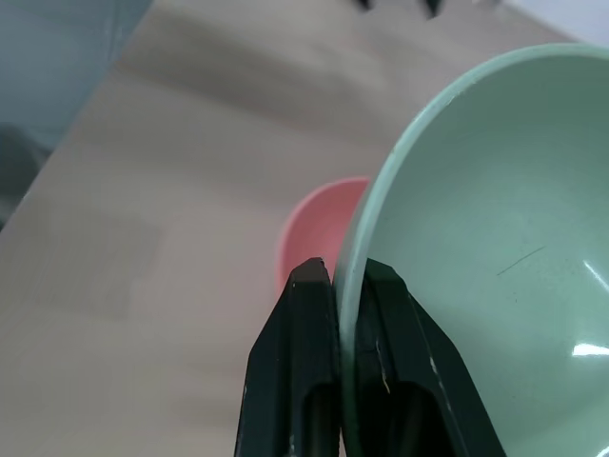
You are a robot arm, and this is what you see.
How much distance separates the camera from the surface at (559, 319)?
0.132 m

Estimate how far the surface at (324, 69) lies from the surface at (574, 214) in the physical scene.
0.274 m

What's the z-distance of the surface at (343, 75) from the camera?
0.356 m

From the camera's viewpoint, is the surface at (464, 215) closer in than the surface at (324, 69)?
yep

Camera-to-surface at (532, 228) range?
0.126 m

